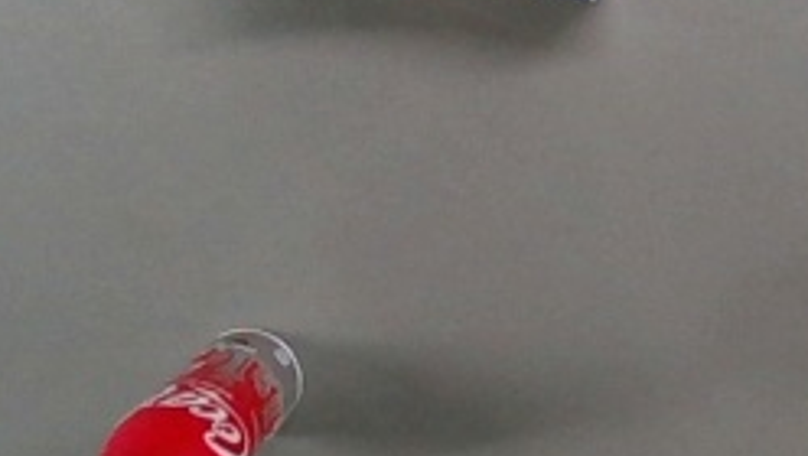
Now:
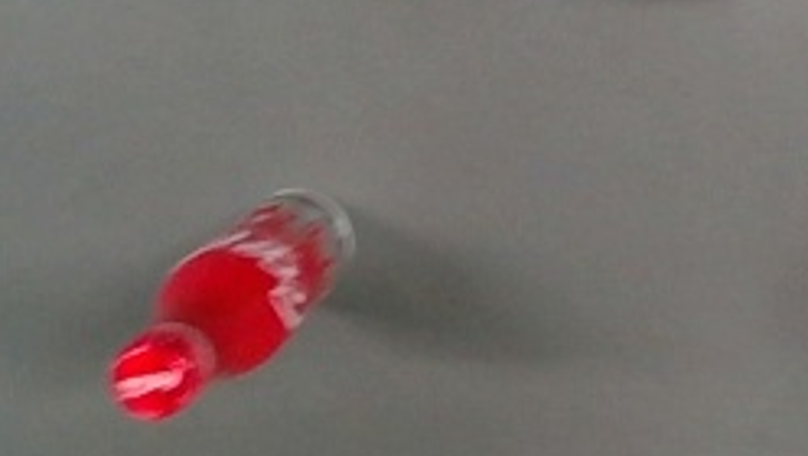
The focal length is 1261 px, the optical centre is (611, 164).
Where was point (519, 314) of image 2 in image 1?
[475, 398]
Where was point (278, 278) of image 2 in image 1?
[210, 422]
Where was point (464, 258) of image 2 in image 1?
[408, 357]
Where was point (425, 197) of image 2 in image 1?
[356, 307]
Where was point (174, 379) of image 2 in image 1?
out of view
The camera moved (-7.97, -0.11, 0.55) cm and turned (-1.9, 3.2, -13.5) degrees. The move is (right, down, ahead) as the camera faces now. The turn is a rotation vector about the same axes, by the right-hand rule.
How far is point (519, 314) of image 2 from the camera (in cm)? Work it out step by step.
In image 1: (475, 398)
Lens distortion: small
Without the rotation = (475, 398) rotated by (1.9, -3.2, 13.5) degrees = (358, 311)
Parallax in x = 358 − 519 = -161 px
Pixels from centre = 358 − 611 = -253 px
Depth = (focal length × move right − pixels from centre × move ahead) / parallax = (1261 × (-7.97) − (-253) × 0.55) / (-161) = (-10050.17 − (-139.15)) / (-161) = -9911.02 / (-161) = 61.6 cm
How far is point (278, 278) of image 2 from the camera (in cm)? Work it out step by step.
In image 1: (210, 422)
Lens distortion: small
Without the rotation = (210, 422) rotated by (1.9, -3.2, 13.5) degrees = (88, 274)
Parallax in x = 88 − 278 = -190 px
Pixels from centre = 88 − 611 = -523 px
Depth = (focal length × move right − pixels from centre × move ahead) / parallax = (1261 × (-7.97) − (-523) × 0.55) / (-190) = (-10050.17 − (-287.65)) / (-190) = -9762.52 / (-190) = 51.4 cm
